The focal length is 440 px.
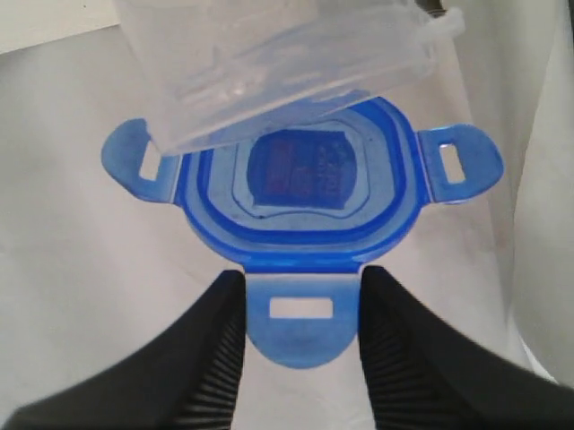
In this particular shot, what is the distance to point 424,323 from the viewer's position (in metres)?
0.09

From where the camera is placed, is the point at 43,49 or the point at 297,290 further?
the point at 43,49

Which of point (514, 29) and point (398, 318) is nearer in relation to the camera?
point (398, 318)

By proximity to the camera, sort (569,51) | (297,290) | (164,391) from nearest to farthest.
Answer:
(164,391) < (297,290) < (569,51)

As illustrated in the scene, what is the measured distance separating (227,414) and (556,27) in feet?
1.95

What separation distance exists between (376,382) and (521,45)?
557 millimetres

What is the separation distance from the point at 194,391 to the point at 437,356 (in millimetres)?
39

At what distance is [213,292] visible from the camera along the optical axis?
10.7cm

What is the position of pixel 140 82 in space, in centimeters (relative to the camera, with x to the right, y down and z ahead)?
(-15.6, -12.3, 47.5)

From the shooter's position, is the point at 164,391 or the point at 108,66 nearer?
the point at 164,391

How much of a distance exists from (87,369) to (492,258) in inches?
18.61

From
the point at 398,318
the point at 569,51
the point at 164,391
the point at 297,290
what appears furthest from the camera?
the point at 569,51

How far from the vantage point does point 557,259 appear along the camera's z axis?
0.54 metres

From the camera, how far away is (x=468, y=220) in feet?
1.72

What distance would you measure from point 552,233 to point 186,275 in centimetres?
43.7

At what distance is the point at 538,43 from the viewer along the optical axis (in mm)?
533

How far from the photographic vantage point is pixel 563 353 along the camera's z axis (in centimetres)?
53.7

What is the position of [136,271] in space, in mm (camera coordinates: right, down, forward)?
(-162, 80, 481)

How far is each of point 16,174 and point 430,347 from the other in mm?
493

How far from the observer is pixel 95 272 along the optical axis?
474mm

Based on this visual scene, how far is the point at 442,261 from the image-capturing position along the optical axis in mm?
521

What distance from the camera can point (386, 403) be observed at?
0.311ft

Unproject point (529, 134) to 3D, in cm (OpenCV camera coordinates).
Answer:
(29.6, -7.7, 54.2)
